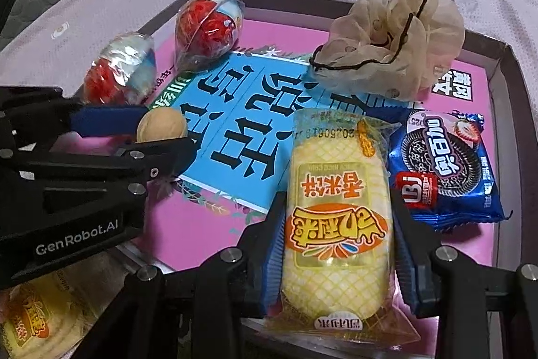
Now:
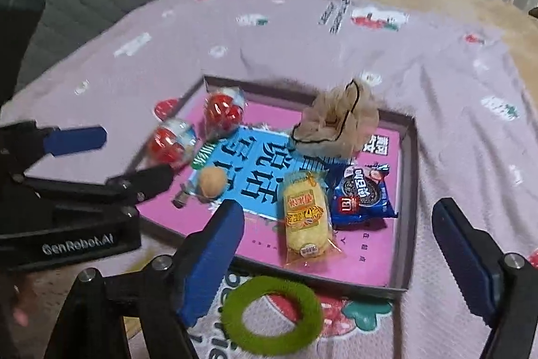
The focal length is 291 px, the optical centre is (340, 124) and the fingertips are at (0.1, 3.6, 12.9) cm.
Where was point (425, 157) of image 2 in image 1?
[530, 105]
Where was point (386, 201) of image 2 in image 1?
[491, 184]
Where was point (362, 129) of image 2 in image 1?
[435, 47]
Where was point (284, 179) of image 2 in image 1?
[292, 134]
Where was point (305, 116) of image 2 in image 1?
[335, 30]
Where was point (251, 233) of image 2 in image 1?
[214, 239]
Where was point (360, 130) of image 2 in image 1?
[432, 50]
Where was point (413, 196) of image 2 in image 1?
[529, 171]
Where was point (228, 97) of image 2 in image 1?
[211, 2]
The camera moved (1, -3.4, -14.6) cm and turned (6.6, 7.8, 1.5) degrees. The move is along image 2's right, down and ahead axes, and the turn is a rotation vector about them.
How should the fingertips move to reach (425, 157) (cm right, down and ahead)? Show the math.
Same point in image 1: (530, 105)
Lens distortion: too large to triangulate
Depth ≈ 35.5 cm
Right of the camera ≈ 10.8 cm
Down from the camera ≈ 4.1 cm
From the fingertips = (right, down, depth) - fingertips = (10.8, 4.1, 35.5) - (0.1, 3.6, 12.9) = (10.7, 0.5, 22.6) cm
Between the fingers? no
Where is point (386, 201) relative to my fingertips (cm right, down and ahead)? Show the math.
Same point in image 1: (491, 184)
Lens distortion: too large to triangulate
Depth ≈ 27.1 cm
Right of the camera ≈ 4.5 cm
Down from the camera ≈ 7.4 cm
From the fingertips = (right, down, depth) - fingertips = (4.5, 7.4, 27.1) - (0.1, 3.6, 12.9) = (4.4, 3.8, 14.2) cm
Between the fingers? no
